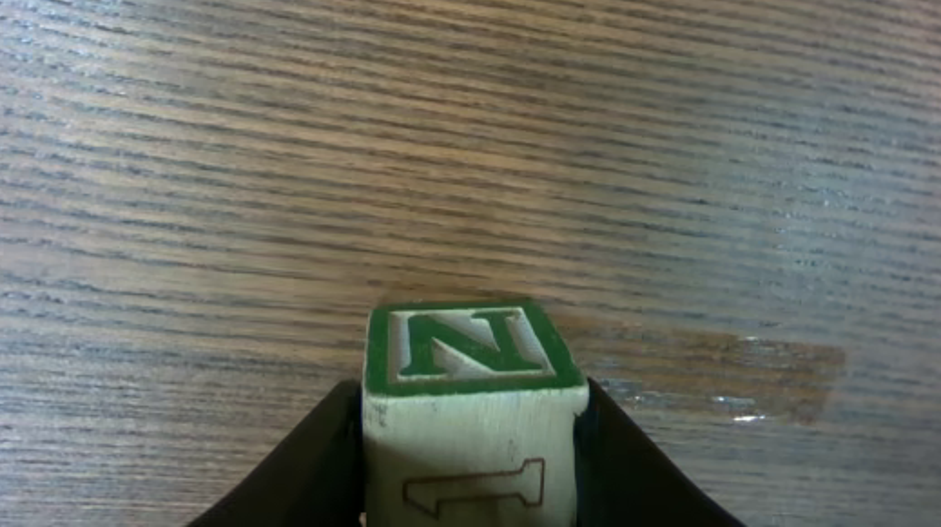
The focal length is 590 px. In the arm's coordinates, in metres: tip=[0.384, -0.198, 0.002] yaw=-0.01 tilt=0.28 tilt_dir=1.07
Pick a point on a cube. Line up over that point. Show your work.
Cube: at (474, 381)
Where the gripper would land: (464, 410)
Error right in the image ≈ -0.001 m
Error up in the image ≈ 0.014 m
Image right, in the arm's axes = (cos(yaw), sin(yaw)) = (cos(-0.01), sin(-0.01)) = (1.000, -0.010)
Image up, in the arm's axes = (-sin(yaw), cos(yaw)) = (0.010, 1.000)
Move = error right × image right + error up × image up = -0.001 × (1.000, -0.010) + 0.014 × (0.010, 1.000) = (-0.001, 0.014) m
Goal = tip + move = (0.384, -0.198) + (-0.001, 0.014) = (0.383, -0.184) m
Distance to move = √((-0.001)² + 0.014²) = 0.014 m
Lined up before moving (within 0.02 m)? 0.014 < 0.02, so yes
